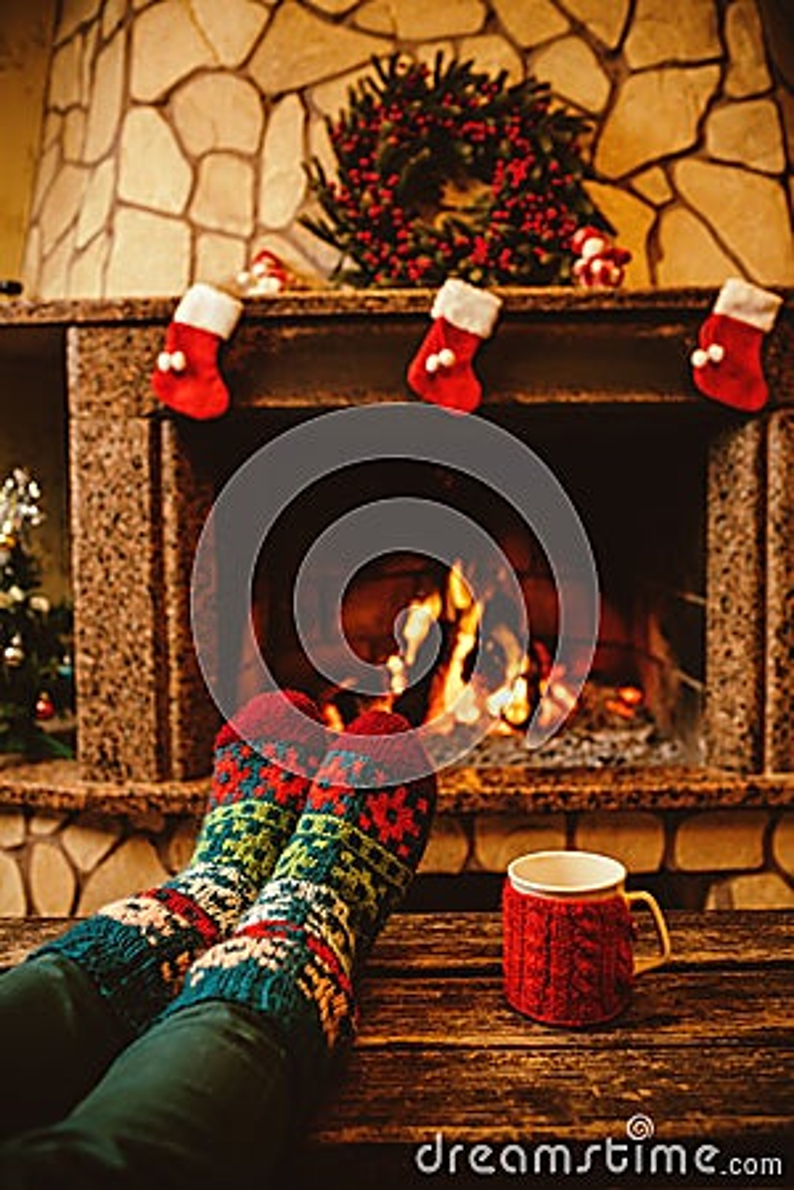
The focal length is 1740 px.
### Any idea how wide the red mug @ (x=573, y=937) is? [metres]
~0.106 m

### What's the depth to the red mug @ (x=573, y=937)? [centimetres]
~103.8 cm

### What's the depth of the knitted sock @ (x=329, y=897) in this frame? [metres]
~1.075 m

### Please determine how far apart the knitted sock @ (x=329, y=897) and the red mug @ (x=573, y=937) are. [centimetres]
~15.3 cm

